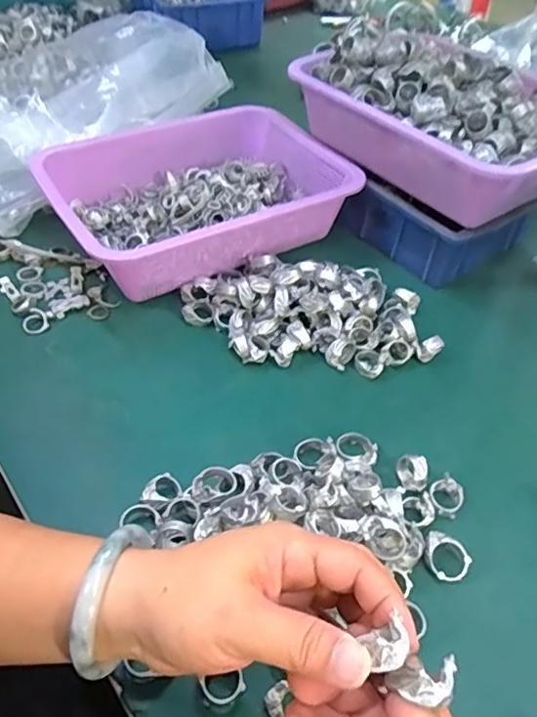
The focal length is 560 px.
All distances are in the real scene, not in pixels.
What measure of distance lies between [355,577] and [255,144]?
58.7cm

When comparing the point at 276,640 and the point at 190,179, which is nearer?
the point at 276,640

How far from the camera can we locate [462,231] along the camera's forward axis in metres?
0.544

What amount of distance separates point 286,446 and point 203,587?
0.744 ft

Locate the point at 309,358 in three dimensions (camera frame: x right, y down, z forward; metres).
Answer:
(0.037, 0.000, 0.508)

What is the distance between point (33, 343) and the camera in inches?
19.81

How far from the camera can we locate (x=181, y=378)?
490 millimetres

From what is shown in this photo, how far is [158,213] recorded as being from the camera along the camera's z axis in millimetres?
599

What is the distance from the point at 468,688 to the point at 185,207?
496 millimetres

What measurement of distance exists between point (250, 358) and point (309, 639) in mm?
297

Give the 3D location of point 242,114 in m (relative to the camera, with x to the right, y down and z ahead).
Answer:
(-0.032, -0.300, 0.687)

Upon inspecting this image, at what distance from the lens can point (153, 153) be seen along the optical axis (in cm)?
65.8

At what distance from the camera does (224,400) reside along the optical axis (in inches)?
18.79

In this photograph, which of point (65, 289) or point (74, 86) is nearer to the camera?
point (65, 289)

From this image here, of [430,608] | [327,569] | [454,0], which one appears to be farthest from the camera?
[454,0]

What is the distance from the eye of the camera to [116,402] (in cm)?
46.6

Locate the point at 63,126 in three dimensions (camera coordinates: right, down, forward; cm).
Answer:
(-22.5, -25.5, 61.2)

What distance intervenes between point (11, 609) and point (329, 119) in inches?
21.15

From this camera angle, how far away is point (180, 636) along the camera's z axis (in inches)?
8.74

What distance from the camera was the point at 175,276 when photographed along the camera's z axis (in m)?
0.540

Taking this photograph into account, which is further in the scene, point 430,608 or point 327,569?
point 430,608

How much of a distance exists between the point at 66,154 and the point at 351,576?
529mm

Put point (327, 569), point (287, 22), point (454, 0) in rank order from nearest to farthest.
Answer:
point (327, 569) < point (287, 22) < point (454, 0)
